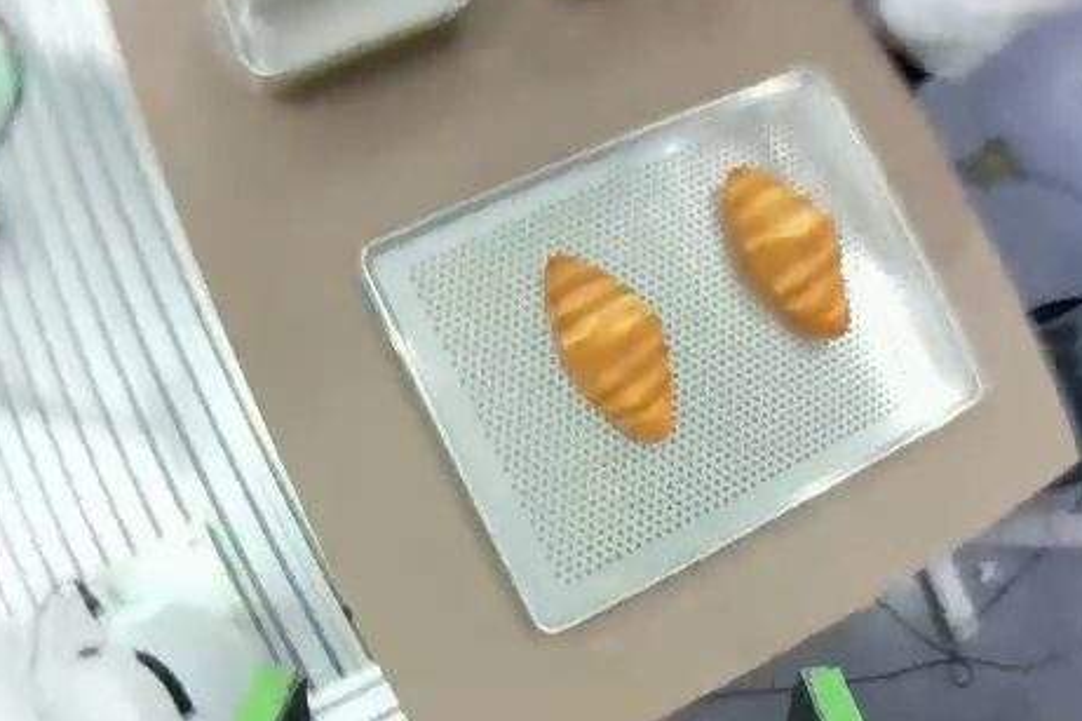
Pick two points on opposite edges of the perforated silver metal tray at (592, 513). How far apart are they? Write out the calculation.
Real span ≈ 30.8 cm
Edges: (586, 153), (768, 519)
Span in pixels = sqrt((768 - 586)^2 + (519 - 153)^2) = 409 px
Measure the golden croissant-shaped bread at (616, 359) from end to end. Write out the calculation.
Real span ≈ 13.1 cm
Edges: (584, 261), (643, 439)
Span in pixels = sqrt((643 - 584)^2 + (439 - 261)^2) = 188 px
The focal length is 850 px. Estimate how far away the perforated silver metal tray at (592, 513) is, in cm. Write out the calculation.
Distance = focal length * real span / span in pixels = 850 * 30.8 / 409 = 64.0 cm
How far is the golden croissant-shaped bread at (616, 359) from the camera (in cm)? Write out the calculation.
Distance = focal length * real span / span in pixels = 850 * 13.1 / 188 = 59.2 cm
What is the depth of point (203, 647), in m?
0.630
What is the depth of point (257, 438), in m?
0.716
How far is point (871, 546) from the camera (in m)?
0.626
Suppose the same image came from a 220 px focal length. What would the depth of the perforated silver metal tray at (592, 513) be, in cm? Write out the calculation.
Distance = focal length * real span / span in pixels = 220 * 30.8 / 409 = 16.6 cm
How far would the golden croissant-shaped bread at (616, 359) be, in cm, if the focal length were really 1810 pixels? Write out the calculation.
Distance = focal length * real span / span in pixels = 1810 * 13.1 / 188 = 126.1 cm
